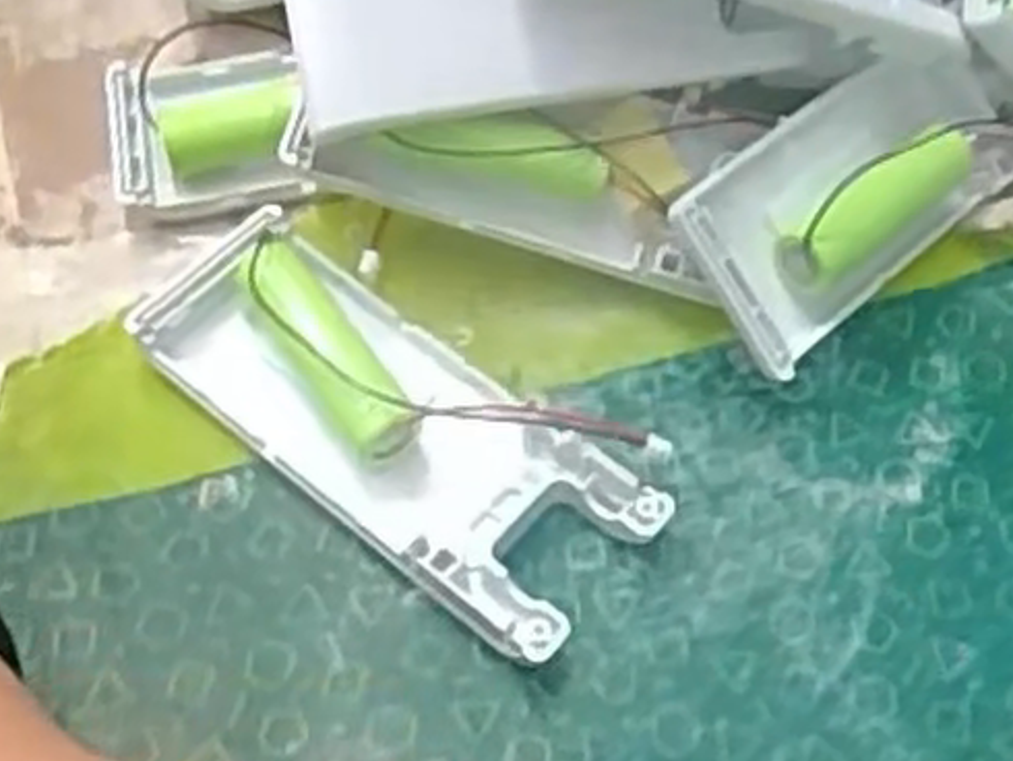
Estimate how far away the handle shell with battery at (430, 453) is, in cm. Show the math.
Edge pixels: (147, 297), (568, 639)
Physical size ≈ 10.2 cm
Size in pixels = √((568 - 147)² + (639 - 297)²) = 542 px
Focal length ≈ 1490 px
Depth = focal length × physical size / size in pixels = 1490 × 10.2 / 542 = 28.0 cm
